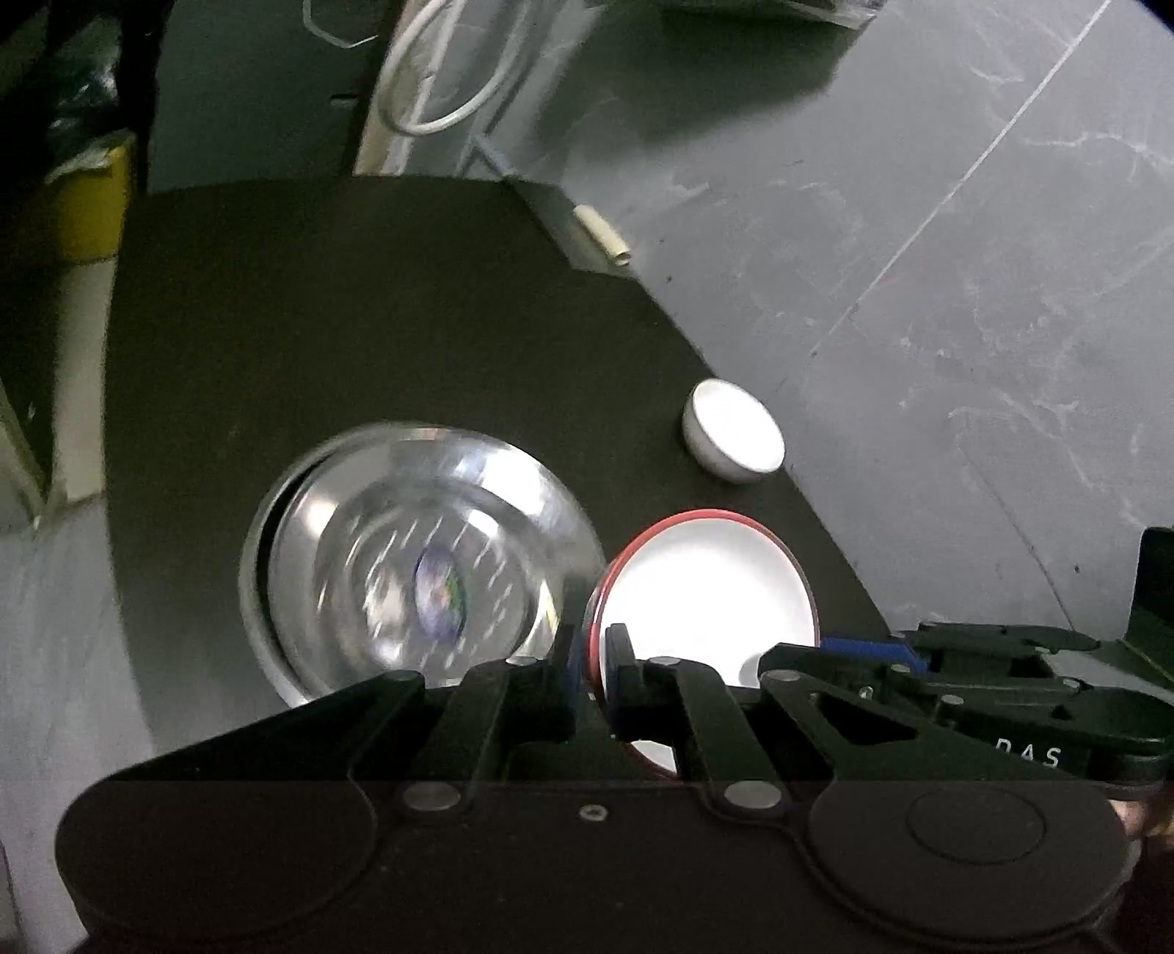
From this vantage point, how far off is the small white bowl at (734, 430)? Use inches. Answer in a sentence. The depth of the small white bowl at (734, 430) is 15.2 in.
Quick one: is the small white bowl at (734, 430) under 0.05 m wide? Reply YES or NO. NO.
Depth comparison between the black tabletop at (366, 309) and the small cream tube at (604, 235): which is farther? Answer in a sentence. When the black tabletop at (366, 309) and the small cream tube at (604, 235) are compared by camera distance, the farther is the small cream tube.
